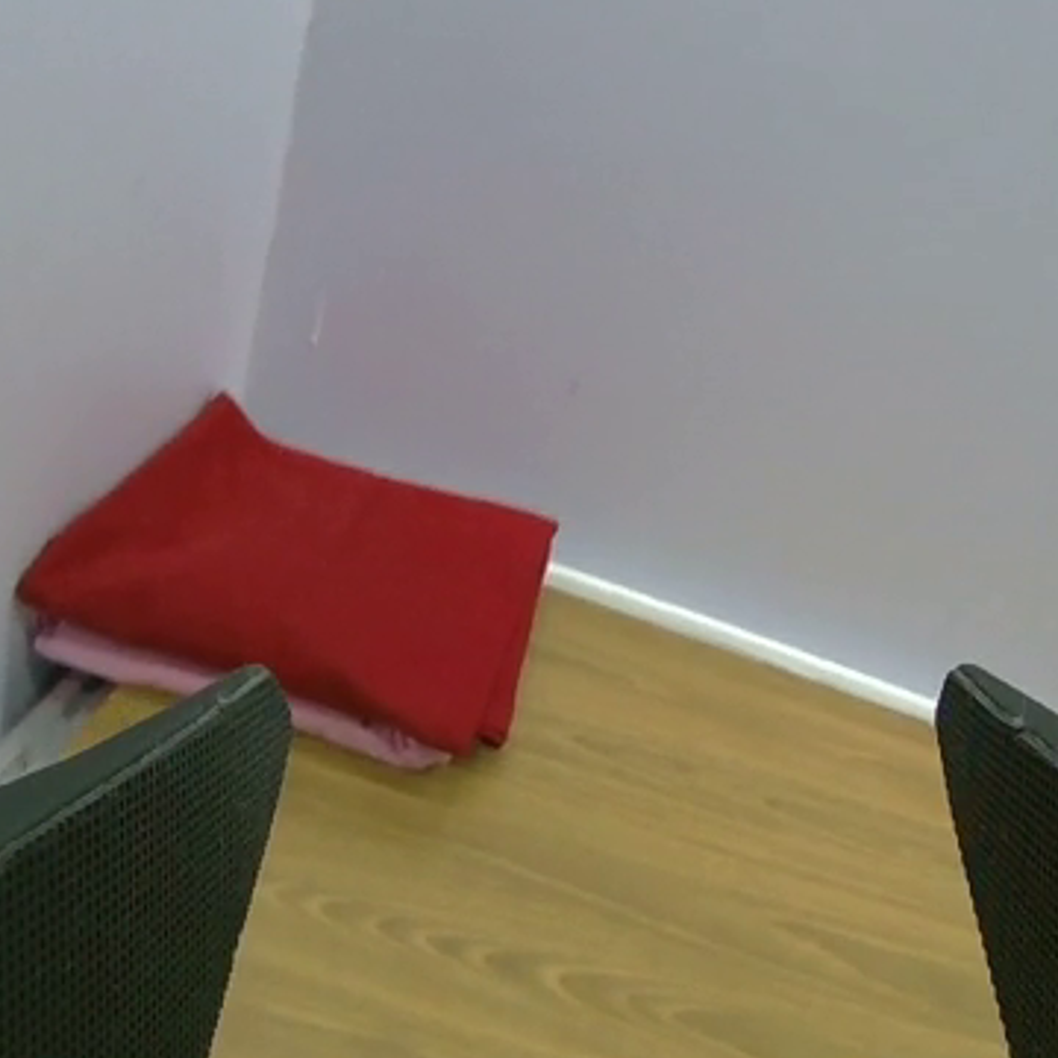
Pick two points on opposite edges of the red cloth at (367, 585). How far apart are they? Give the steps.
Actual span ≈ 24.2 cm
Edge pixels: (105, 497), (526, 638)
Apparent span = √((526 - 105)² + (638 - 497)²) = 444 px
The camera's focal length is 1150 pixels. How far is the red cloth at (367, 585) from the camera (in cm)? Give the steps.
Depth = focal length × actual span / apparent span = 1150 × 24.2 / 444 = 62.7 cm
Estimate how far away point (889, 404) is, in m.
0.734
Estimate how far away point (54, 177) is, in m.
0.465
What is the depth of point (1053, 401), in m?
0.720
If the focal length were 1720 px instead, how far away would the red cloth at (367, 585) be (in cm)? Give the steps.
Depth = focal length × actual span / apparent span = 1720 × 24.2 / 444 = 93.7 cm
